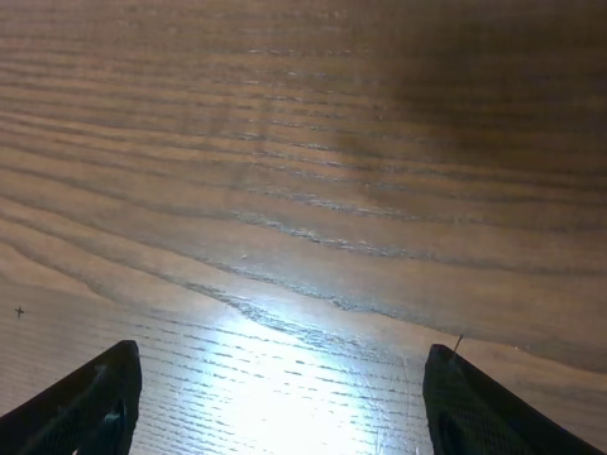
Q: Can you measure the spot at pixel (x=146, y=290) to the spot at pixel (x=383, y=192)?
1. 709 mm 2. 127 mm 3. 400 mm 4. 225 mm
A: 2
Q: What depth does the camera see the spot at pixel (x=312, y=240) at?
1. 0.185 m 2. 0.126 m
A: 1
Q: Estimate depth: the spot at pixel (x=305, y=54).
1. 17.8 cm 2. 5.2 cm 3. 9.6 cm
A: 1
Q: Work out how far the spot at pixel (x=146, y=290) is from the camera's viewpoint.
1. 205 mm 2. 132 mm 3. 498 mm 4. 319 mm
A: 1
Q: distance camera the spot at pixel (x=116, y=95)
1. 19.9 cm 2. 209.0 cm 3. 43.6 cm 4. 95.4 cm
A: 1
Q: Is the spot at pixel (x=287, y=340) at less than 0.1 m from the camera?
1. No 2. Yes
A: 1
